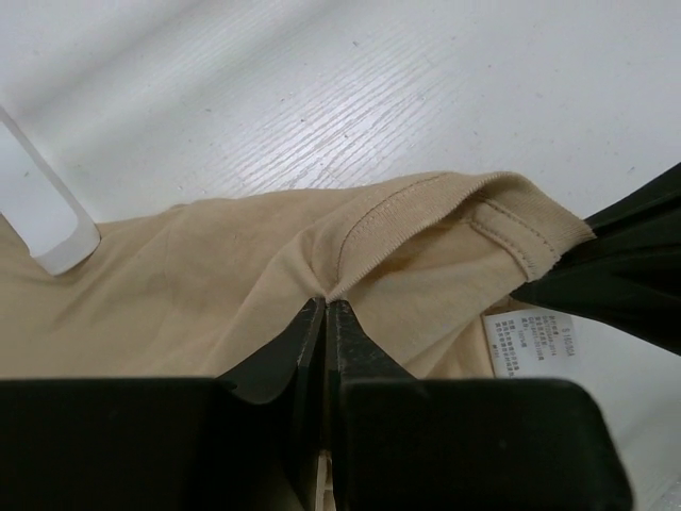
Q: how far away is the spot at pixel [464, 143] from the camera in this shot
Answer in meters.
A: Around 0.258 meters
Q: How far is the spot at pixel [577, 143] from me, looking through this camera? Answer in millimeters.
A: Around 263 millimeters
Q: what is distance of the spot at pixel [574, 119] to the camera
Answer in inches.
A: Around 10.4 inches
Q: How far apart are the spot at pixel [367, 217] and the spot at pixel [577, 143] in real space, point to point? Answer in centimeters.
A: Around 19.9 centimeters
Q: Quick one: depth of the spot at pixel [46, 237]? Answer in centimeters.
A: Around 21.5 centimeters
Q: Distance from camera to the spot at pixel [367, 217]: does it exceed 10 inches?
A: No
